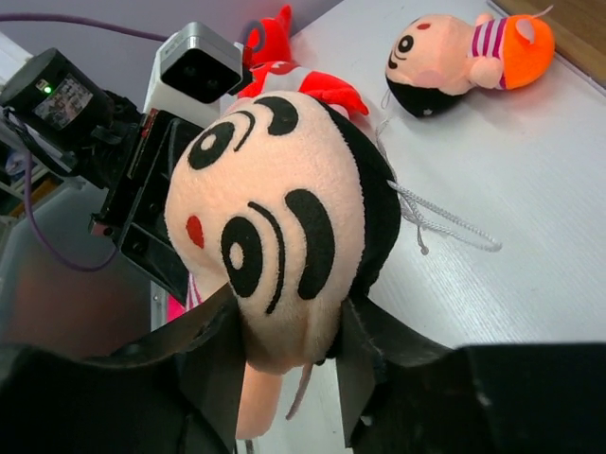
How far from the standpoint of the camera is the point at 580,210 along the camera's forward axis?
32.1 centimetres

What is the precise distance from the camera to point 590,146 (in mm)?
346

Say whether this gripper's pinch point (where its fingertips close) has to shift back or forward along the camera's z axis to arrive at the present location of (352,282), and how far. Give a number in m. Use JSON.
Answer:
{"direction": "back", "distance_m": 0.031}

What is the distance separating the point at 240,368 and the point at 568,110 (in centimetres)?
41.9

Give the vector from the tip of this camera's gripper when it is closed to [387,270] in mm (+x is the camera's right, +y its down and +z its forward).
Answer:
(89, 22, 231)

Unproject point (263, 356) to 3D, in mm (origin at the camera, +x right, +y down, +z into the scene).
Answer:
(-13, 41, 122)

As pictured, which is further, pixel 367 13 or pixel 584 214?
pixel 367 13

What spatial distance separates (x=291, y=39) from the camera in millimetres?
735

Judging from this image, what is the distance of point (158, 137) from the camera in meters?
0.244

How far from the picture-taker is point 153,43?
71.7 centimetres

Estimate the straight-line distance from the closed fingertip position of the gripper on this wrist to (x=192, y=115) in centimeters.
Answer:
16.9

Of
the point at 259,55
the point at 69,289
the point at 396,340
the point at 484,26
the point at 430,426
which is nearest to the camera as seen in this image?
the point at 430,426

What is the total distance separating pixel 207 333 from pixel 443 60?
402 millimetres

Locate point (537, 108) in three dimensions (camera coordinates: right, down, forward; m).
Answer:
(0.247, -0.129, 0.393)

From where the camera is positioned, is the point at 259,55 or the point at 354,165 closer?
the point at 354,165

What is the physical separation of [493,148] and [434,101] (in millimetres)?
86

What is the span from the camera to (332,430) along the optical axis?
32.6 centimetres

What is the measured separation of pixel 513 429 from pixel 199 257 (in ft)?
0.386

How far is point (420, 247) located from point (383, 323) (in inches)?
11.56

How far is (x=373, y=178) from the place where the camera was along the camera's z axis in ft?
0.409

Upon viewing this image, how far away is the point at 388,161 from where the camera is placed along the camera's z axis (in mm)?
453

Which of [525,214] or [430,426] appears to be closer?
[430,426]

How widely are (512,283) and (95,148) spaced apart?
357 mm

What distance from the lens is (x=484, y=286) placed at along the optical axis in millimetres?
327

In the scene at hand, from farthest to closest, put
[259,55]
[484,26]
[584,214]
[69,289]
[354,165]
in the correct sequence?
[69,289], [259,55], [484,26], [584,214], [354,165]

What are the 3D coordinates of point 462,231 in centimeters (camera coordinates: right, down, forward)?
(15.3, 0.1, 36.3)

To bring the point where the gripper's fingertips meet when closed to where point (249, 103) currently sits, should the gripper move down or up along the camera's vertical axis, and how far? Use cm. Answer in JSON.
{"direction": "up", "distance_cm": 6.5}
